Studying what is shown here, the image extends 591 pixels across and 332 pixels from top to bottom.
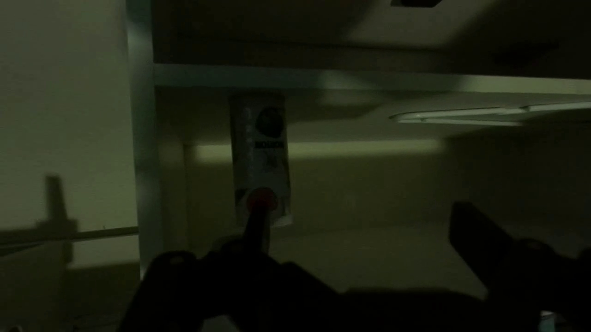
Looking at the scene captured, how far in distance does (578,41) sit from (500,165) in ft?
0.89

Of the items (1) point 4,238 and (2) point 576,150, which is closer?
(1) point 4,238

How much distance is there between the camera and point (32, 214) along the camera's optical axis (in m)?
0.52

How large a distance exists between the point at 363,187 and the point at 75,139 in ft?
1.62

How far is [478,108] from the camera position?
33.4 cm

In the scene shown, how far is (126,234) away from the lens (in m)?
0.53

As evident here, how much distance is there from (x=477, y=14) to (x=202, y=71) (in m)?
0.51

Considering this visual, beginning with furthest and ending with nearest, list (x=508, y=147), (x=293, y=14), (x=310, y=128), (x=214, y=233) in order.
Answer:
1. (x=508, y=147)
2. (x=214, y=233)
3. (x=293, y=14)
4. (x=310, y=128)

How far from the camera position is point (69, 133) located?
0.53 meters

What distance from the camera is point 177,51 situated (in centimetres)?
55.8

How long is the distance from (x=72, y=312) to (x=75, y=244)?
9.8cm

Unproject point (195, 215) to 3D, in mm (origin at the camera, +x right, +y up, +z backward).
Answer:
(-170, -78, -560)

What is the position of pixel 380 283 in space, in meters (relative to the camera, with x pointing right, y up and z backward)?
(0.146, -0.206, -0.602)

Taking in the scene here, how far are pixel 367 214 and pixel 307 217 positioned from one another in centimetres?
12.0

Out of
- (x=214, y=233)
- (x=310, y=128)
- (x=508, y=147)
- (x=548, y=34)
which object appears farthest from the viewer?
(x=508, y=147)

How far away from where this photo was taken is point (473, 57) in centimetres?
72.7

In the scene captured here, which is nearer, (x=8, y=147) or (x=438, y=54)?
(x=8, y=147)

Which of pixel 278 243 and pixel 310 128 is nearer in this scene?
pixel 310 128

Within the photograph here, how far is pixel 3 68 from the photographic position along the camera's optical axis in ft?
1.67

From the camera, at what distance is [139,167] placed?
7.55 inches

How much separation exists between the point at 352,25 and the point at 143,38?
1.416 feet

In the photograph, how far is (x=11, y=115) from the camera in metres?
0.51

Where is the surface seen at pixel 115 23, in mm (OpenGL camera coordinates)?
(-296, 234, -549)
